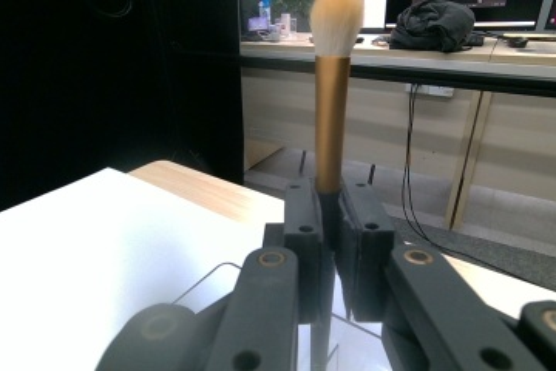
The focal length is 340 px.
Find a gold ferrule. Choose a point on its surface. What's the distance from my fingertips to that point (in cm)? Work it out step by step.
Where the fingertips would meet: pixel (322, 204), depth: about 11.2 cm
Gold ferrule: pixel (331, 65), depth: about 8.4 cm
Forward = object depth - fingertip depth = 8.4 - 11.2 = -2.8 cm
Right of the fingertips: about 0.0 cm
Down from the fingertips: about -3.6 cm
Straight-line distance = sqrt(forward^2 + right^2 + down^2) = sqrt((-2.8)^2 + 0.0^2 + (-3.6)^2) = 4.6 cm
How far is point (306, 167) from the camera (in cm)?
204.0
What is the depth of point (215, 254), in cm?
37.4
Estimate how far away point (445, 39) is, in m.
1.13
